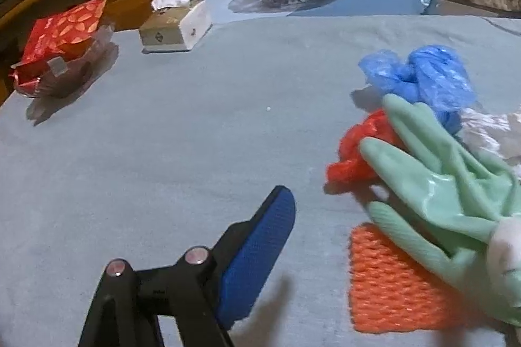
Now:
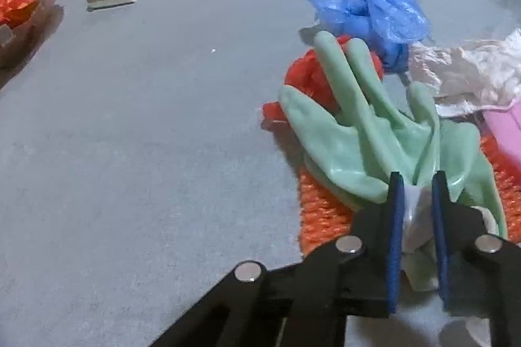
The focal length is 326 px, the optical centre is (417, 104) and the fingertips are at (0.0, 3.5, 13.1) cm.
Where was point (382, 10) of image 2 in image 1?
[429, 78]
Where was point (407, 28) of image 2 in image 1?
[453, 96]
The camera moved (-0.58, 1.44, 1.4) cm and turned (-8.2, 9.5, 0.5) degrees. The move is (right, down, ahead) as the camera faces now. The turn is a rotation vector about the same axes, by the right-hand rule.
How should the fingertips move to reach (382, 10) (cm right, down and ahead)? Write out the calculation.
In image 1: (429, 78)
Lens distortion: too large to triangulate
Depth ≈ 25.5 cm
Right of the camera ≈ -2.8 cm
Down from the camera ≈ -7.6 cm
Offset = (right, down, depth) - fingertips = (-2.8, -7.6, 25.5) - (0.0, 3.5, 13.1) = (-2.8, -11.1, 12.4) cm
Between the fingers? no
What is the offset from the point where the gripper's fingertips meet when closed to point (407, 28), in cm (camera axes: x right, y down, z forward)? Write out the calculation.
In image 1: (453, 96)
Lens distortion: small
Corrected for the turn = (453, 96) rotated by (8.2, -9.5, -0.5) degrees = (399, 49)
Disparity in y = 49 - 28 = 21 px
Pixels from centre = 49 - 104 = -55 px
Depth = (focal length × move down - pixels from centre × move ahead) / disparity = (326 × 1.44 - (-55) × 1.4) / 21 = (469.44 - (-77)) / 21 = 546.44 / 21 = 26.0 cm
Right of the camera = (x - centre x) × depth / focal length = (407 - 417) × 26.0 / 326 = -0.8 cm
Down from the camera = (y - centre y) × depth / focal length = (28 - 104) × 26.0 / 326 = -6.1 cm
Offset = (right, down, depth) - fingertips = (-0.8, -6.1, 26.0) - (0.0, 3.5, 13.1) = (-0.8, -9.6, 12.9) cm
Between the fingers? no
